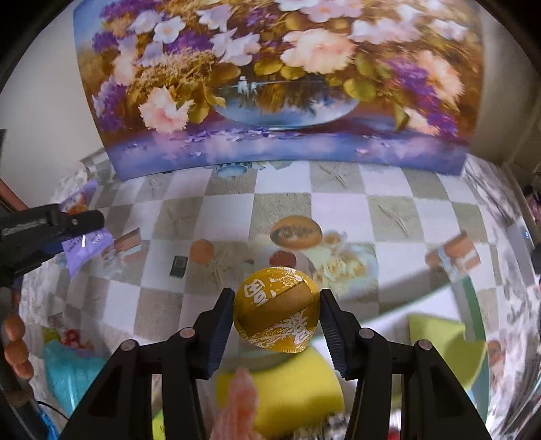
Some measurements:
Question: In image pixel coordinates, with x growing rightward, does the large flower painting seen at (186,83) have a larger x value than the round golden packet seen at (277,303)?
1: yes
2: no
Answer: 2: no

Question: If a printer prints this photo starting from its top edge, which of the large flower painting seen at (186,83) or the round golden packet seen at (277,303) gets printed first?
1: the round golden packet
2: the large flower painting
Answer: 2: the large flower painting

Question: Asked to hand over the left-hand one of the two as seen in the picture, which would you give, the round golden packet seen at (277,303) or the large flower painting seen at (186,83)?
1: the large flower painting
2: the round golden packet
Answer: 1: the large flower painting

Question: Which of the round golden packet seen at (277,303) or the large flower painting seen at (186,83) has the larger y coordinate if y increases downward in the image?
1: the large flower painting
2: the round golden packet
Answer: 2: the round golden packet

